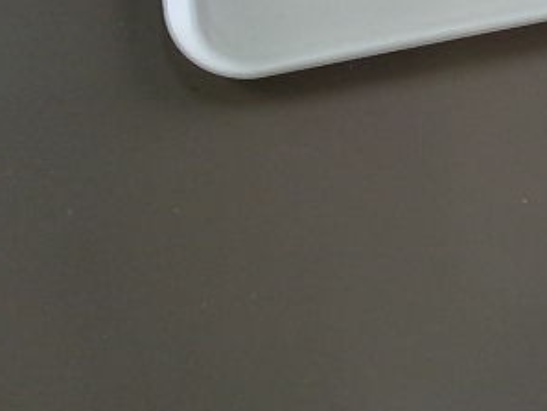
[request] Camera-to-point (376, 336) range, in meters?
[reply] 0.322 m
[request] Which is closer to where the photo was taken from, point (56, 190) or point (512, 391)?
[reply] point (512, 391)
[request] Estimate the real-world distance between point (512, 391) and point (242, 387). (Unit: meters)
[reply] 0.101 m
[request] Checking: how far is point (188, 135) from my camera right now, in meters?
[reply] 0.351 m
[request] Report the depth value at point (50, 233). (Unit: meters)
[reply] 0.360 m
